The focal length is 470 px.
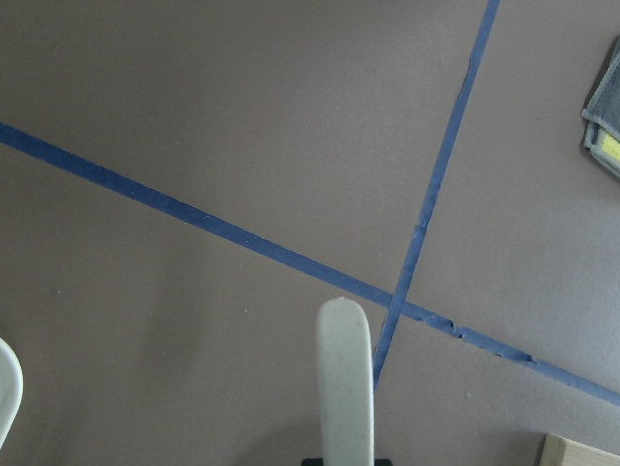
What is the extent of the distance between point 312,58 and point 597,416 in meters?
0.37

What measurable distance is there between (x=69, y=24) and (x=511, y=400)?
1.268ft

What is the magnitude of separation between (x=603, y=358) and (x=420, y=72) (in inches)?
11.15

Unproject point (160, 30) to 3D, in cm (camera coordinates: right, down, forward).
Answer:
(-8.8, -11.9, 27.6)

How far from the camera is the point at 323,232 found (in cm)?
30.5

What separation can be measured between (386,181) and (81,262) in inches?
7.79

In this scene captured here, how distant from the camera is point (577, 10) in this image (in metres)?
0.40

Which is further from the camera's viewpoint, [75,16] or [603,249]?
[603,249]

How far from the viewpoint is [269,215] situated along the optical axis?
0.29m

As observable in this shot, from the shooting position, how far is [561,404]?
371 mm

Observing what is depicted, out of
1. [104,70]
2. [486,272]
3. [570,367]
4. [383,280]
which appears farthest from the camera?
[570,367]

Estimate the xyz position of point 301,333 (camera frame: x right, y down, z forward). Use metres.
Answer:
(-0.005, 0.064, 0.296)

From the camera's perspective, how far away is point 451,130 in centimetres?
34.7

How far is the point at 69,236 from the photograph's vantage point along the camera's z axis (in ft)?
0.83

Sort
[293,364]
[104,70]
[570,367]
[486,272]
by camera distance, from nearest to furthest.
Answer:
[104,70] < [293,364] < [486,272] < [570,367]

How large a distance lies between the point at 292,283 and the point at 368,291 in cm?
5.5

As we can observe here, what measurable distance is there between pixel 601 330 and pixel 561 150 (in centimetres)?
15.7

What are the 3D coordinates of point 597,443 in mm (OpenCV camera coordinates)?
(239, 175, 383)

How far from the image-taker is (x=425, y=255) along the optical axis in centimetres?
33.3

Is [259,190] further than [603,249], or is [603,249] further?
[603,249]

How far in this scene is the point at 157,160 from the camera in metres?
0.27

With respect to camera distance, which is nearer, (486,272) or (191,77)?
(191,77)

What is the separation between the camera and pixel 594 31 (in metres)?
0.41
